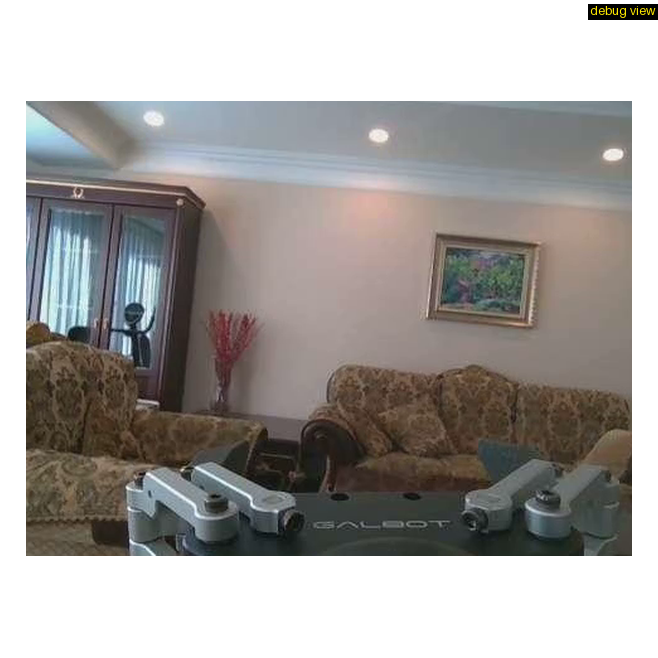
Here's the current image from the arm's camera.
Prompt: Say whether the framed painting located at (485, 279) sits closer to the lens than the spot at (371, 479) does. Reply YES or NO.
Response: NO

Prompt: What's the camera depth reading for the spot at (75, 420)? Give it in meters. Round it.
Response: 1.9

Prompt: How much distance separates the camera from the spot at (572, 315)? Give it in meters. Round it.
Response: 3.7

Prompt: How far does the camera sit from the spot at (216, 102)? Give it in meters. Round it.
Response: 3.1

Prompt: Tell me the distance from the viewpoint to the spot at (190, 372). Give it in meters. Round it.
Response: 3.8

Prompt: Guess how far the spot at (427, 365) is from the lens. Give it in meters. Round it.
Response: 3.7

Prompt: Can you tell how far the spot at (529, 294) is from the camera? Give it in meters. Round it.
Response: 3.7

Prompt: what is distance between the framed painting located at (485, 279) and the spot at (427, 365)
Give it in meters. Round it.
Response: 0.8

